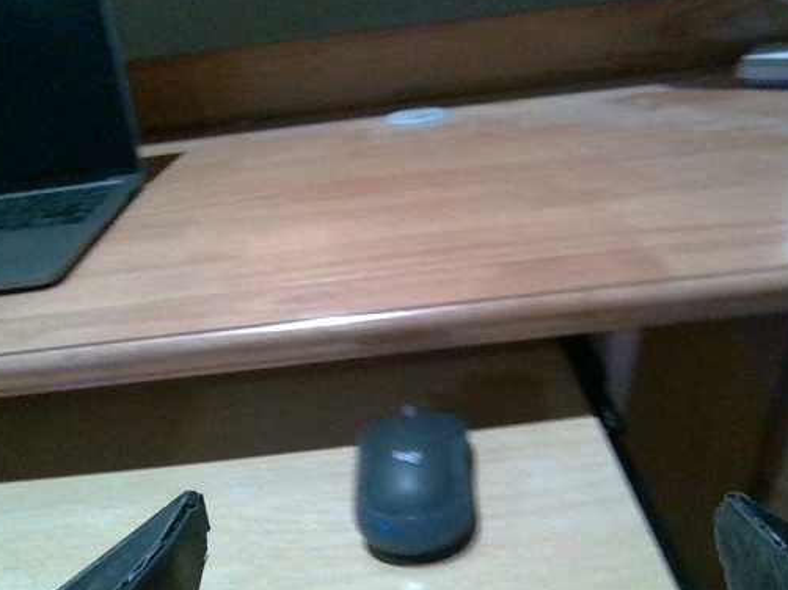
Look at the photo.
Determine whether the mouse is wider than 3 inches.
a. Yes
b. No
b. No
